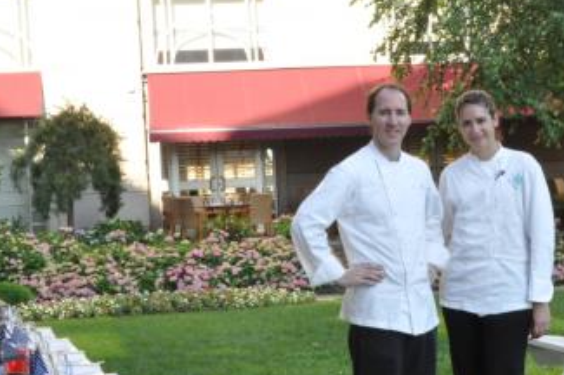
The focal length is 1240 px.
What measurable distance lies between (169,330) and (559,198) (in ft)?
36.8

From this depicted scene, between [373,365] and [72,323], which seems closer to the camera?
[373,365]

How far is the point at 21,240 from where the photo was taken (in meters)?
18.1

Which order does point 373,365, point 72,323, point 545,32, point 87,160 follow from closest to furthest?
point 373,365
point 72,323
point 545,32
point 87,160

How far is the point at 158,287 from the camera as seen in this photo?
17067 mm

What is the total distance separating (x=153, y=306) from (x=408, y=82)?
9.48 metres

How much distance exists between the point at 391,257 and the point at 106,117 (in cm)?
1924

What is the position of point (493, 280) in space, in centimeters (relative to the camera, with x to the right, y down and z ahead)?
(95, 42, 552)

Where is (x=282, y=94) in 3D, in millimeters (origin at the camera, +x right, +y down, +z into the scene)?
(3, -1772, 23670)

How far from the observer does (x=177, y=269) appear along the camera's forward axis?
1712cm

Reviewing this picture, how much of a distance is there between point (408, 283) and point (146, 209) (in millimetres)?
19391

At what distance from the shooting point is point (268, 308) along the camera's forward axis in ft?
50.0

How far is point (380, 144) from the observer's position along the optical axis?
17.7 feet

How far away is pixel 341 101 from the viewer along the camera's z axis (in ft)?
76.8

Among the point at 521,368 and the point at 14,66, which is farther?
the point at 14,66

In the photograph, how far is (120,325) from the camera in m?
13.9

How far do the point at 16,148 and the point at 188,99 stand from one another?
3558 millimetres

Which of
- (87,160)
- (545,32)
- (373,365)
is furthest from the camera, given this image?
(87,160)

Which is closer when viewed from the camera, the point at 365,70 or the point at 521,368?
the point at 521,368

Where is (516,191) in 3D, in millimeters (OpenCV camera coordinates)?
(1072, 20, 5606)

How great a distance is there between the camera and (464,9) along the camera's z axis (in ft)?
58.6

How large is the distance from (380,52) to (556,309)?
25.8 feet

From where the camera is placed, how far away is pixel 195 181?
2517cm
